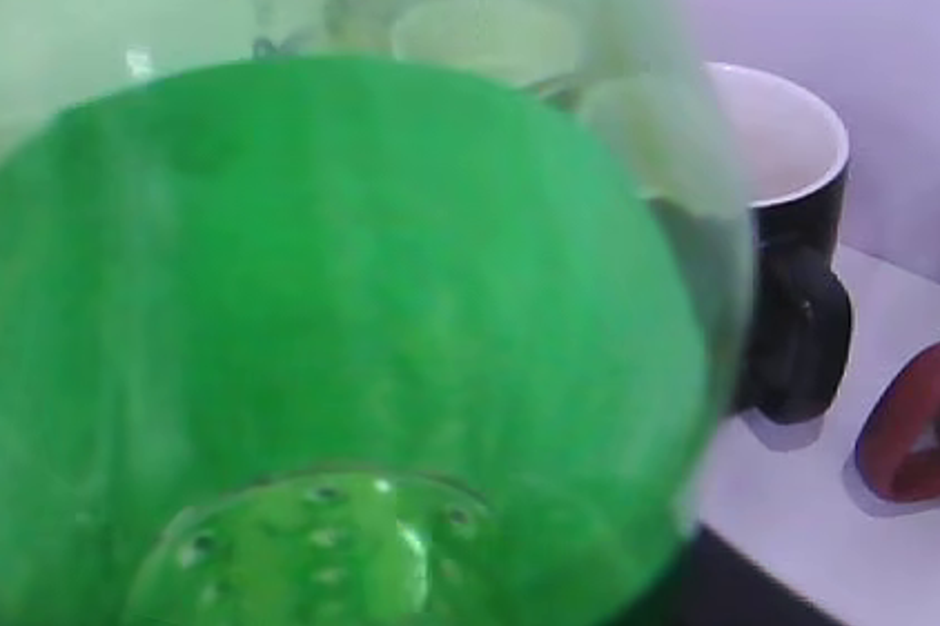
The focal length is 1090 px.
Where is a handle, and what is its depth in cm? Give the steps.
Position in the image: (811, 301)
Edges: (801, 421), (809, 247)
Apparent size = √((809 − 801)² + (421 − 247)²) = 174 px
True size ≈ 5.0 cm
Depth = focal length × true size / apparent size = 1090 × 5.0 / 174 = 31.3 cm
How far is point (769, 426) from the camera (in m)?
0.340
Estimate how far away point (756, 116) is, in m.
0.366
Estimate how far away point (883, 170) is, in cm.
40.3
